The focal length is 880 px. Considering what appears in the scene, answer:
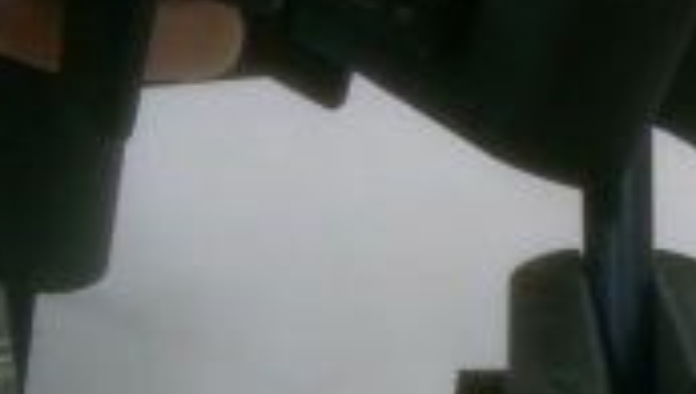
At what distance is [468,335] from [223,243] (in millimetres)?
112

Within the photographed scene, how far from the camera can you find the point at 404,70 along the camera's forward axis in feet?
0.29

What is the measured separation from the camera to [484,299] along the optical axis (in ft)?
1.03

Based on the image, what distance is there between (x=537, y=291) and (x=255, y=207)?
292 millimetres

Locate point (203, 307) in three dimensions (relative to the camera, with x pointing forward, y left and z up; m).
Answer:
(0.325, 0.049, -0.040)

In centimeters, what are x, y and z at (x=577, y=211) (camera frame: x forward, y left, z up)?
(35.9, -9.6, -0.6)

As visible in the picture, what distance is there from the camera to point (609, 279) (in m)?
0.09

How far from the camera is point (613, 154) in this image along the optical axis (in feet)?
0.26

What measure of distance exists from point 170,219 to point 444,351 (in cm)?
14.1

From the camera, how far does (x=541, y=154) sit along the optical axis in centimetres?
7.9

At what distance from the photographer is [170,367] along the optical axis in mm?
298

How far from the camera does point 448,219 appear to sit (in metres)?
0.36

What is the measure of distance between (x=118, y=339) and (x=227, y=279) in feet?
0.15

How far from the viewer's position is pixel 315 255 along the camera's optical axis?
1.140 feet

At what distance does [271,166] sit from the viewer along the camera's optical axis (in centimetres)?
41.1

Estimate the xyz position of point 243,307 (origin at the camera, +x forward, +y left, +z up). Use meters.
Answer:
(0.323, 0.036, -0.040)

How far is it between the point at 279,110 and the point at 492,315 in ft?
0.64

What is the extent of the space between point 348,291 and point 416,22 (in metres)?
0.25
